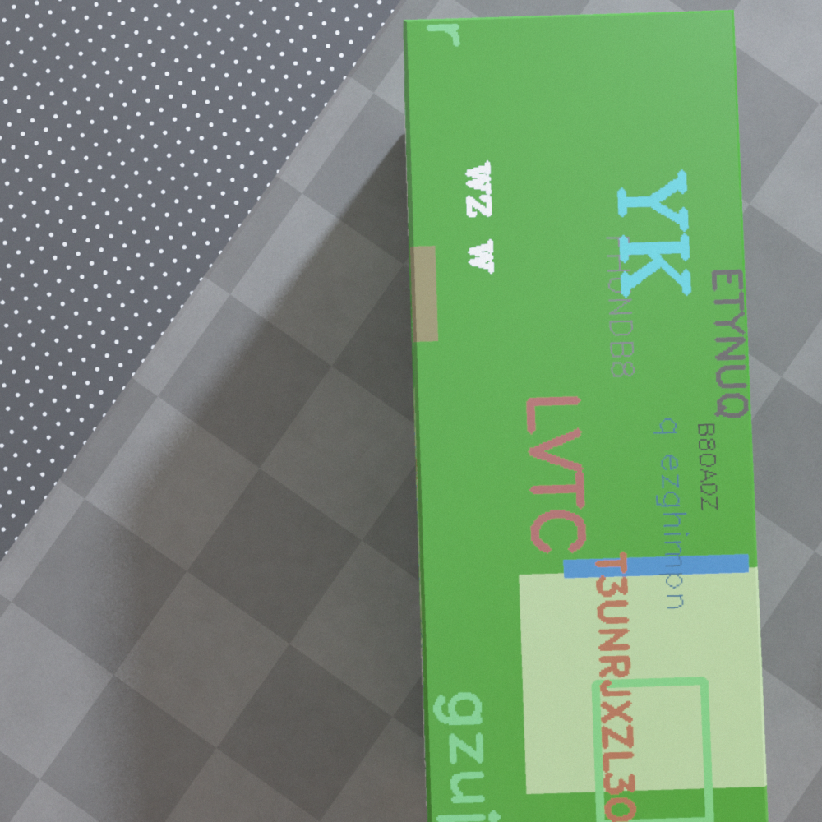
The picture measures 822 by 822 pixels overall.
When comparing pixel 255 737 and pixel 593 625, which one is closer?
pixel 593 625

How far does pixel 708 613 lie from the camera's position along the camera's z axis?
187 mm

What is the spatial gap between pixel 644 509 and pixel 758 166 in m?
0.129

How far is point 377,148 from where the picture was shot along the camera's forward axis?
0.260 m

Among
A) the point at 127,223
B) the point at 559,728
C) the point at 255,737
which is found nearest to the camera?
the point at 559,728

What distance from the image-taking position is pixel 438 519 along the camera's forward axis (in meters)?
0.187

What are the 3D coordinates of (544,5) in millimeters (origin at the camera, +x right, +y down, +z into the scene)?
(39, -120, 261)

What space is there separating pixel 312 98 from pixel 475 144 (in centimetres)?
74.7

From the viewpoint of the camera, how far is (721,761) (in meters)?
0.186

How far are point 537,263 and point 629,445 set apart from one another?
4.3 centimetres

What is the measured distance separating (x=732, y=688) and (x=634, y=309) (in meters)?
0.083

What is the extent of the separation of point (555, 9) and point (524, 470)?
0.152m

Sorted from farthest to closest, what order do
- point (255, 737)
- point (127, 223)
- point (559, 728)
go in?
point (127, 223) → point (255, 737) → point (559, 728)

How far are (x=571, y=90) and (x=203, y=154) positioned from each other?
0.756 meters

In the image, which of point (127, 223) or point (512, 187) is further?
point (127, 223)

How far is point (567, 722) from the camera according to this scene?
0.611ft

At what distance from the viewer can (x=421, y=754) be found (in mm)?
255

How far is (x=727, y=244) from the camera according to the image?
0.621 feet

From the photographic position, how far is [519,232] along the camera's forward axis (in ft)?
0.621

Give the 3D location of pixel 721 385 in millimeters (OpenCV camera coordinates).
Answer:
(66, -6, 188)

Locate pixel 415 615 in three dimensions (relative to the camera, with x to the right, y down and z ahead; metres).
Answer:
(0.001, 0.059, 0.256)

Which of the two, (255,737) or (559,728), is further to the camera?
(255,737)

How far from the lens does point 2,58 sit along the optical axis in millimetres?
884
